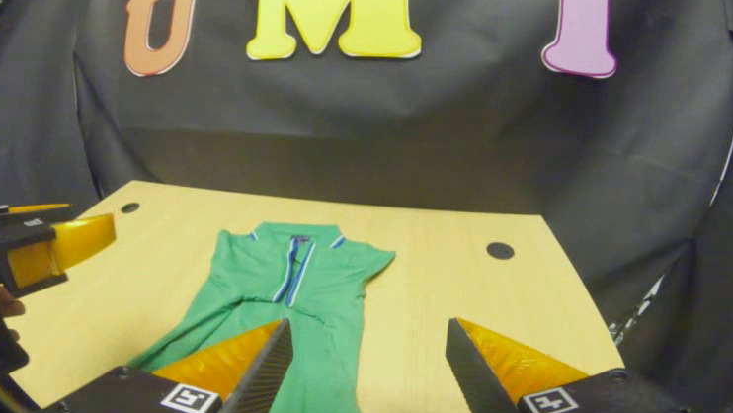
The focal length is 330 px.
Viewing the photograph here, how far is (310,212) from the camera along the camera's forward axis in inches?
25.91

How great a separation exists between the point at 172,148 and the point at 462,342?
805 mm

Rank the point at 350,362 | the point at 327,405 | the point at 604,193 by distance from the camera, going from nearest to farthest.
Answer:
the point at 327,405, the point at 350,362, the point at 604,193

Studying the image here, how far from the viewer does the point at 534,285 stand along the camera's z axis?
1.484 feet

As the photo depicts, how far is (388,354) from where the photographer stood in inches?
13.75

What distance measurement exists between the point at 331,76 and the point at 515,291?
522mm

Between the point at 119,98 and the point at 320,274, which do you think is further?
the point at 119,98

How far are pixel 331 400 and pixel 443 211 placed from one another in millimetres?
497

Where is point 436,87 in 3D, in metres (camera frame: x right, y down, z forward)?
(0.120, -0.232, 0.504)

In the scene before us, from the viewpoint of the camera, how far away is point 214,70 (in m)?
0.562

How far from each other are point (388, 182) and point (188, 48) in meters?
0.571

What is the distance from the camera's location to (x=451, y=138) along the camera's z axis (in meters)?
0.561

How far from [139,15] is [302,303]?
0.883 metres

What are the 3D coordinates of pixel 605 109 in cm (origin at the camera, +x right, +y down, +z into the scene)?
(44.1, -19.6, 43.9)

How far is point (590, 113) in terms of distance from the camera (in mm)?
455

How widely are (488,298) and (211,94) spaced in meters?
0.688

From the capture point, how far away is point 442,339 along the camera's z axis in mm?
368

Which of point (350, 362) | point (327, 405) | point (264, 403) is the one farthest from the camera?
point (350, 362)

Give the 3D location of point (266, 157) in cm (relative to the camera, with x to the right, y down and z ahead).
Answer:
(-21.5, -11.7, 65.0)

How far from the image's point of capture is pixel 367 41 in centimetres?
48.3

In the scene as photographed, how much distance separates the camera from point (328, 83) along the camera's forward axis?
0.539 meters

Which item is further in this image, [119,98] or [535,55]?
[119,98]

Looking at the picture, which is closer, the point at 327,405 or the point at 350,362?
the point at 327,405
